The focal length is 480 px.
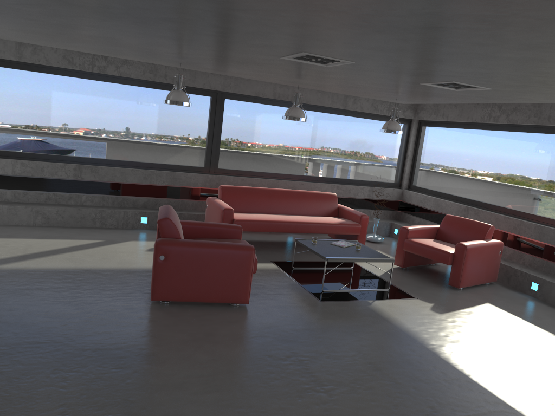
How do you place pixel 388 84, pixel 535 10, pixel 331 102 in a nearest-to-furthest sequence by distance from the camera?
pixel 535 10, pixel 388 84, pixel 331 102

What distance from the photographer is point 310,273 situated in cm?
669

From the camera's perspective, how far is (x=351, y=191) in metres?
9.86

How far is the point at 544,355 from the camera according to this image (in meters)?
4.84

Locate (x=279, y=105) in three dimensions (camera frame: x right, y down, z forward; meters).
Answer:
(0.04, -1.92, 9.01)

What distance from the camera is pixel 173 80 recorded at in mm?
8114

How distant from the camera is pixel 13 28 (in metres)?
5.21

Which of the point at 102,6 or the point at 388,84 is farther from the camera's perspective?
the point at 388,84

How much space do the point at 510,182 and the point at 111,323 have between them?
21.9 feet

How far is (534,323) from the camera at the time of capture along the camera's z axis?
5.77 m

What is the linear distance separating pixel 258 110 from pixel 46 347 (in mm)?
6081

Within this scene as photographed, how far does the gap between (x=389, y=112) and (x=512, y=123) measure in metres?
2.57

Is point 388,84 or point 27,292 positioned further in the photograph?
point 388,84

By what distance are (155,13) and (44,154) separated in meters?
5.06

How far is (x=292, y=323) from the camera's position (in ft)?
16.0

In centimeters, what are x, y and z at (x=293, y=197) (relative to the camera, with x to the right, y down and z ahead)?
(28, -18, 847)

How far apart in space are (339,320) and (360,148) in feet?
18.0

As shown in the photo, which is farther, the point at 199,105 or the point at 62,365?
the point at 199,105

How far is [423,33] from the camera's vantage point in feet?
10.4

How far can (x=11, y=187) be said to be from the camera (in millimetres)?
7519

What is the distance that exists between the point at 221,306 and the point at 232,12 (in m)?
3.03

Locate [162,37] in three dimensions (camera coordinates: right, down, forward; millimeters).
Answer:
(-1099, -1626, 4586)

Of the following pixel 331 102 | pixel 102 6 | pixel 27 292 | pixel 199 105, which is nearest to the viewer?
pixel 102 6
